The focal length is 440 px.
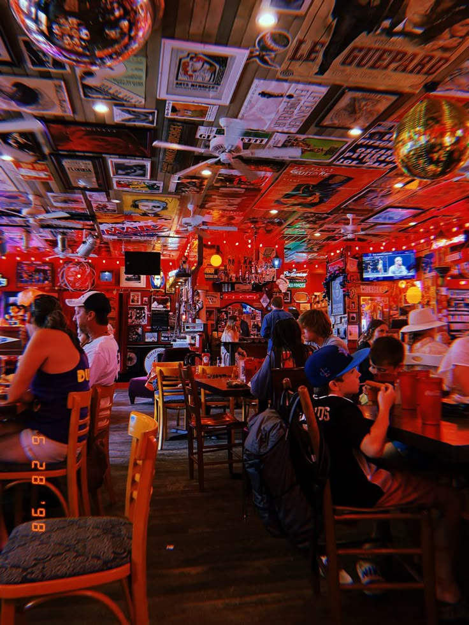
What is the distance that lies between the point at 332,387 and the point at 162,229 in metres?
9.54

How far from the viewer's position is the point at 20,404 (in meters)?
2.56

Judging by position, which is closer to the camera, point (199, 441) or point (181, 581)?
point (181, 581)

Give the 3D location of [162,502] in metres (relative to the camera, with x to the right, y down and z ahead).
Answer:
(-0.60, 1.59, 3.64)

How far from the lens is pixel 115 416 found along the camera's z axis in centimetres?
796

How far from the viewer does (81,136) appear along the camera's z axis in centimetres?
575

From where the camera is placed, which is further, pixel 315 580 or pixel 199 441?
pixel 199 441

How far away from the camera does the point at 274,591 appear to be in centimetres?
232

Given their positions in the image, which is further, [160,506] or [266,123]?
[266,123]

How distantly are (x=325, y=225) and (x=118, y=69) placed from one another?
23.6 feet

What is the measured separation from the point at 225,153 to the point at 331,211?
433 cm

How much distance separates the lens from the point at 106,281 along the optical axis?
1399cm

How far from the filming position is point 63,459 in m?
2.47

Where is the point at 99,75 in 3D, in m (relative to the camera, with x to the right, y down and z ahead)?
(-1.35, -2.35, 4.35)

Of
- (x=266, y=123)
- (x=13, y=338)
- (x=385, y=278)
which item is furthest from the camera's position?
(x=385, y=278)

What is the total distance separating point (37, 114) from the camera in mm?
5223

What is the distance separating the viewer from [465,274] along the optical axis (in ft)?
28.8

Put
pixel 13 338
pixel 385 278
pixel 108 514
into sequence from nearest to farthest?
pixel 108 514 → pixel 13 338 → pixel 385 278

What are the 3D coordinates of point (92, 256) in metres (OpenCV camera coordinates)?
(-4.56, -1.80, 14.02)

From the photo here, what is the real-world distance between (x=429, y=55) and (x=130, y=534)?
180 inches

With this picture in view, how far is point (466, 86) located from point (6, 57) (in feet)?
15.5

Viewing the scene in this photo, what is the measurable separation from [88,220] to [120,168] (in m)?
3.64

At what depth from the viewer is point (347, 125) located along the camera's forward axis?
5.45m
